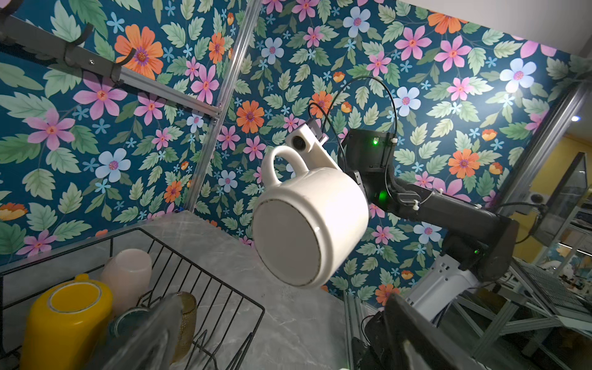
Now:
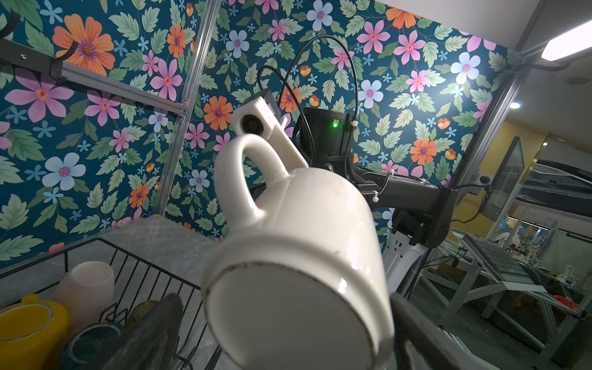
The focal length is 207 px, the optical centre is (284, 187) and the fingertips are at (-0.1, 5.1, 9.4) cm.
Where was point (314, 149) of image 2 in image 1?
[357, 162]
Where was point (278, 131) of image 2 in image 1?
[316, 146]
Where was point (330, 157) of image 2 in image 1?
[370, 169]
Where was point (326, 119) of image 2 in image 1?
[367, 137]
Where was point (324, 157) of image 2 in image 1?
[365, 168]
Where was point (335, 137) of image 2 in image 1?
[376, 152]
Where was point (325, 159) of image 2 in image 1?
[366, 170]
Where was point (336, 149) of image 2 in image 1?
[377, 162]
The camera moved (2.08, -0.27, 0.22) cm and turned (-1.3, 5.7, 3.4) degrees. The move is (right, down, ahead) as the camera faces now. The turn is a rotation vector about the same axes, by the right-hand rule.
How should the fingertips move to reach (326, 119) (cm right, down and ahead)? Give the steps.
Match in image 1: (367, 137)
Lens distortion: small
Corrected for the turn = (367, 137) rotated by (1.3, -5.7, -3.4) degrees = (341, 130)
Parallax in x = 341 − 326 = 15 px
Pixels from centre = 341 − 284 = 57 px
Depth = (focal length × move right − pixels from centre × move ahead) / parallax = (207 × 2.08 − 57 × 0.22) / 15 = (430.56 − 12.54) / 15 = 418.02 / 15 = 27.9 cm
Right of the camera ≈ 5.7 cm
Down from the camera ≈ -8.6 cm
From the fingertips = (right, down, depth) − fingertips = (5.7, -8.6, 27.9) − (-0.1, 5.1, 9.4) = (5.8, -13.7, 18.5) cm
Would the fingertips close on that exact spot? no
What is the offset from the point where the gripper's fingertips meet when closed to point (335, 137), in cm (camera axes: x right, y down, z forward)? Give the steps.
Match in image 1: (376, 152)
Lens distortion: small
Corrected for the turn = (376, 152) rotated by (1.3, -5.7, -3.4) degrees = (350, 144)
Parallax in x = 350 − 335 = 15 px
Pixels from centre = 350 − 284 = 66 px
Depth = (focal length × move right − pixels from centre × move ahead) / parallax = (207 × 2.08 − 66 × 0.22) / 15 = (430.56 − 14.52) / 15 = 416.04 / 15 = 27.7 cm
Right of the camera ≈ 6.9 cm
Down from the camera ≈ -6.3 cm
From the fingertips = (right, down, depth) − fingertips = (6.9, -6.3, 27.7) − (-0.1, 5.1, 9.4) = (7.0, -11.4, 18.3) cm
Would the fingertips close on that exact spot? no
